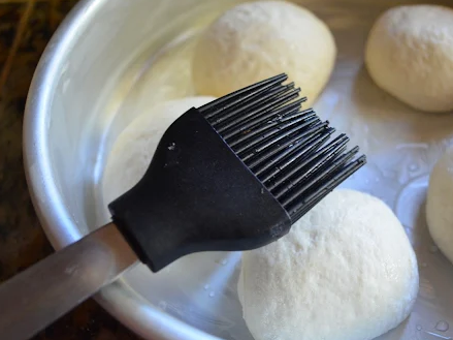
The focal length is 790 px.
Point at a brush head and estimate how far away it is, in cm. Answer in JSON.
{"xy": [233, 176], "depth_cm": 24.1}
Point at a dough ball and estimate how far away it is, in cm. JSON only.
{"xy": [330, 278], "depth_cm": 26.0}
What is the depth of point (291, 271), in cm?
26.1
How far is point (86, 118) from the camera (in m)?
0.33
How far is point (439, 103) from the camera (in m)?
0.33
